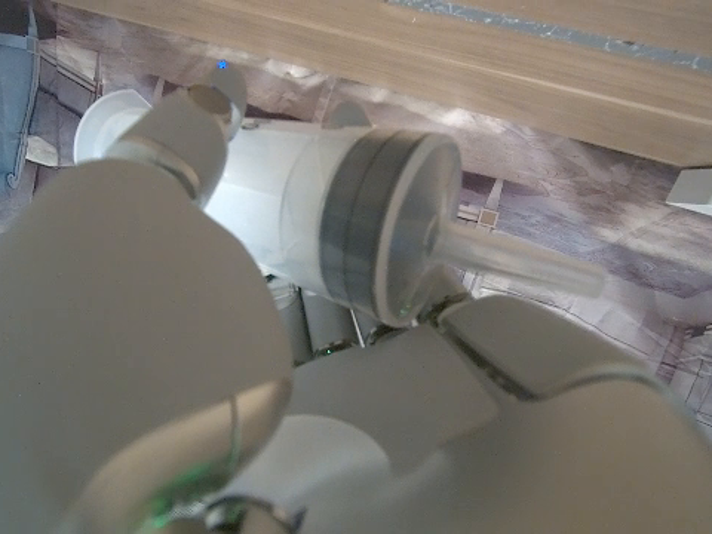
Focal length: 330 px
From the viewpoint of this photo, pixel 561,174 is 0.54 m away.
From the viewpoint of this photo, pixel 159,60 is 0.54 m away.
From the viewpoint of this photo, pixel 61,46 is 0.59 m away.
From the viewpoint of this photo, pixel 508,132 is 0.54 m away.
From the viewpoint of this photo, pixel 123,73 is 0.56 m away.
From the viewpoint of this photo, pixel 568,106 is 0.41 m away.
